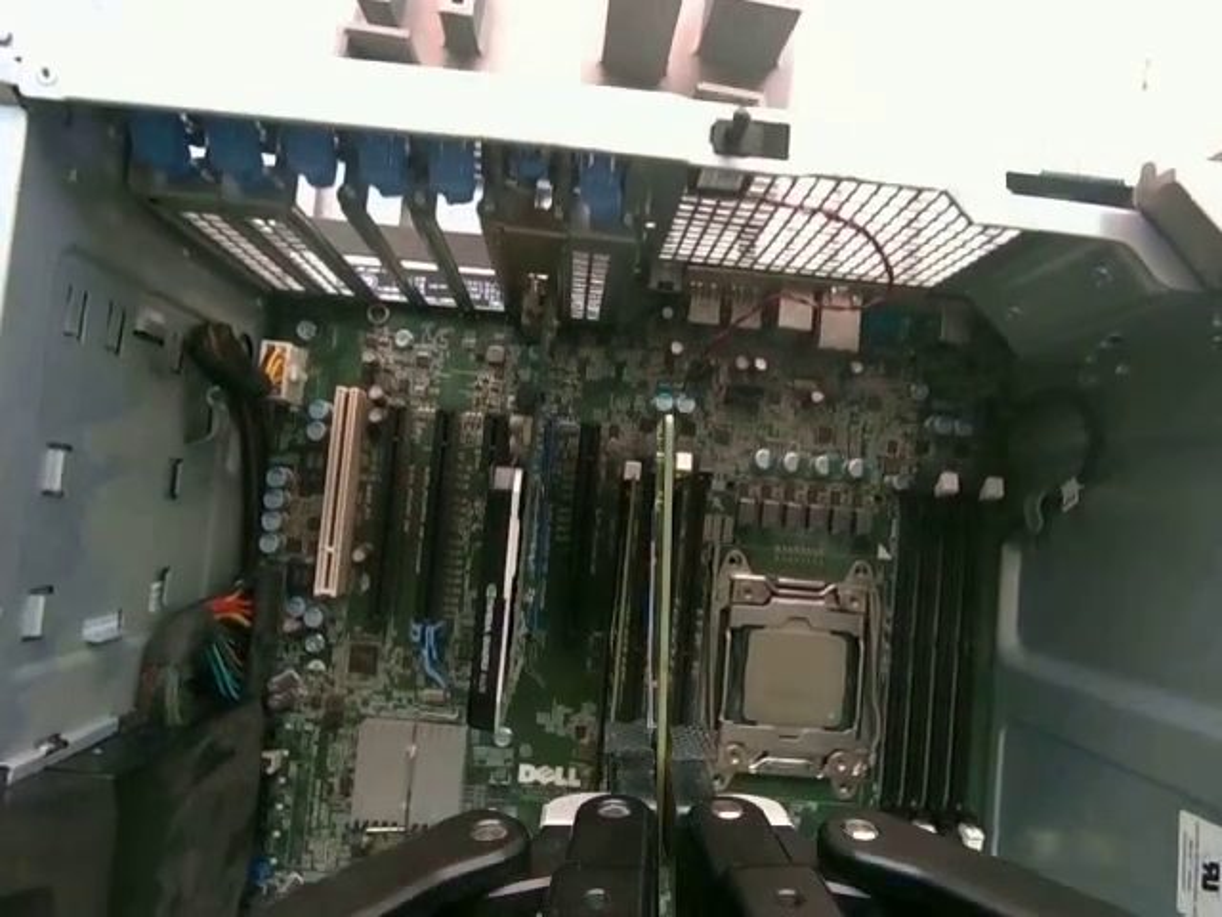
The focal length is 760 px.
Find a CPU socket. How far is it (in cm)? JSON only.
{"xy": [799, 648], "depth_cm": 32.2}
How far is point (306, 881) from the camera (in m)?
0.31
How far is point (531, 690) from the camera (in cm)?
32.2
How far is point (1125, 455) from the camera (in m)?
0.27
